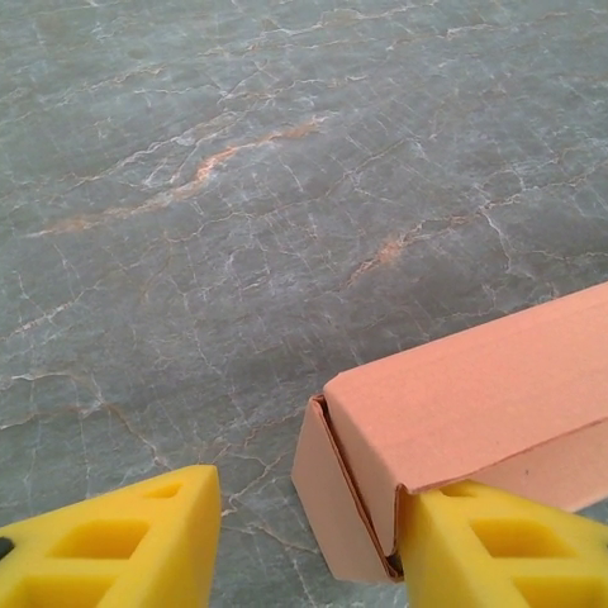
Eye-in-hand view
| the box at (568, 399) lateral displacement from the fingertips (inches; use signs: + is right) | 1.9 |
| the box above/below tool axis (wrist cam) (inches; count up as positive) | 0.6 |
| axial distance tip to the box (inches) | 0.3 |
